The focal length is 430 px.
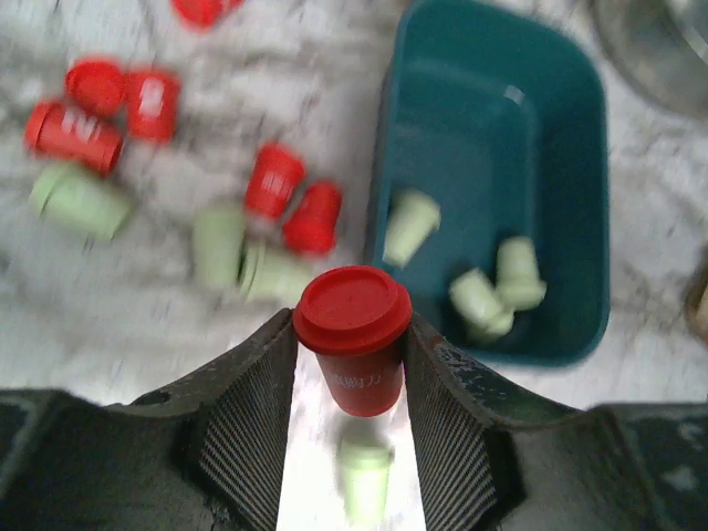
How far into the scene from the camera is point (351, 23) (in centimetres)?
33.7

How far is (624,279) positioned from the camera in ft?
1.22

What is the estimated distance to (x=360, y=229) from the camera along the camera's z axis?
1.016 feet

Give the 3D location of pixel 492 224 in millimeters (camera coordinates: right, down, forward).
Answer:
(109, -34, 339)

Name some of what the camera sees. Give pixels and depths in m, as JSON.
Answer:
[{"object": "teal storage basket", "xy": [575, 199], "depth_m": 0.316}, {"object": "red capsule", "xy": [354, 337], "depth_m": 0.125}]

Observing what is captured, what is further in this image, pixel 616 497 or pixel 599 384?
pixel 599 384

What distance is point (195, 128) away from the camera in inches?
11.34

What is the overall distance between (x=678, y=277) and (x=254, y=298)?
378 millimetres

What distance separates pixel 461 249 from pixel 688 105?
25.4cm

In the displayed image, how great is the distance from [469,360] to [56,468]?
3.24 inches

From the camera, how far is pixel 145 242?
0.27m

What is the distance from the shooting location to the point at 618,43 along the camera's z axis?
1.257ft

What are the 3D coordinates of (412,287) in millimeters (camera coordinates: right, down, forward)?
(42, 14, 310)

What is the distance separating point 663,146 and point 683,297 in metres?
0.15

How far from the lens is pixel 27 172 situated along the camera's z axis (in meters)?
0.26

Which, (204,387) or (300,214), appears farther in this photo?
(300,214)

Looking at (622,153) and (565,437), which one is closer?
(565,437)

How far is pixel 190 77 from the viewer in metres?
0.29
